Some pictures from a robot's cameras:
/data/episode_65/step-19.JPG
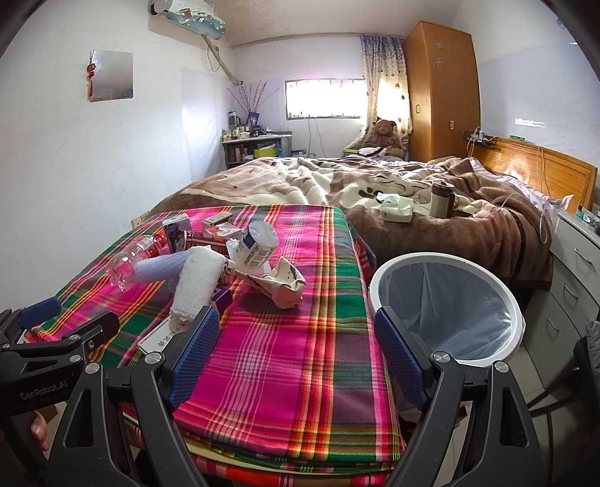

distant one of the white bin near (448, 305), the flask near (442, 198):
the flask
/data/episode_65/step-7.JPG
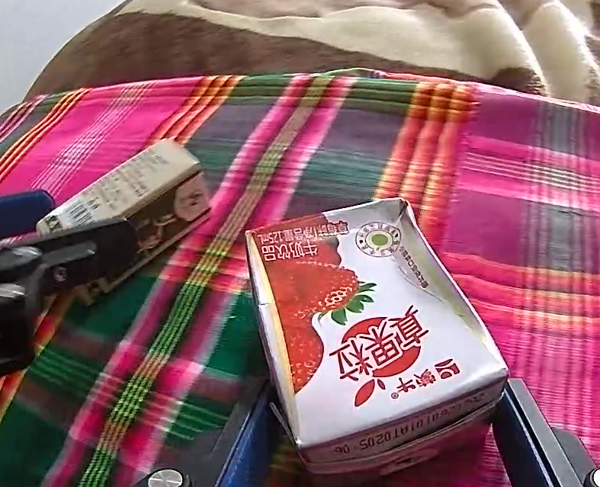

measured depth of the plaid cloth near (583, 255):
0.5ft
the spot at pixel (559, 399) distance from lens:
0.4ft
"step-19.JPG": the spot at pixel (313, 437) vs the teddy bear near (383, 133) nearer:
the spot at pixel (313, 437)
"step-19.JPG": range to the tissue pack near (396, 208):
2.2ft
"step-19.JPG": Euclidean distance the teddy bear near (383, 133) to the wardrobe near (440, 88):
3.1ft
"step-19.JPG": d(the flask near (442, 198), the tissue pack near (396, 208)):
0.6ft
